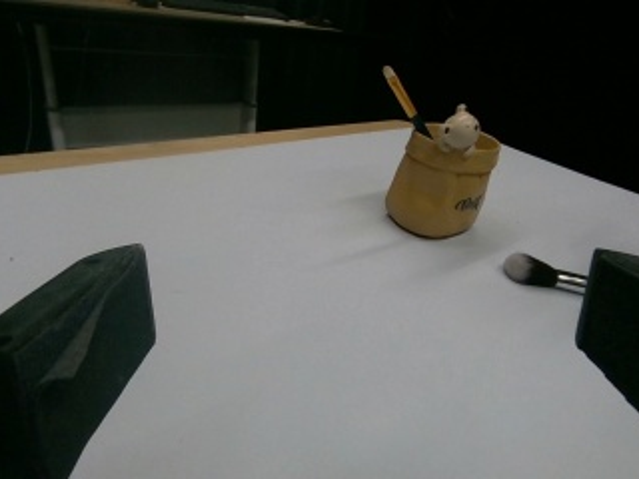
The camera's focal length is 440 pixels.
Q1. Of the surface at <94, 248> and the surface at <358, 226>, is the latter farther from the camera?
A1. Yes

Q2. Tell me the distance from the camera to the surface at <204, 88>. Give it in mm. Number only.
A2. 1722

Q3. At what distance from the camera does the surface at <278, 386> appear in mm? Number only.
A3. 208

Q4. I'd like the distance from the camera to the surface at <310, 24>. Give it in mm. Number only.
A4. 1475

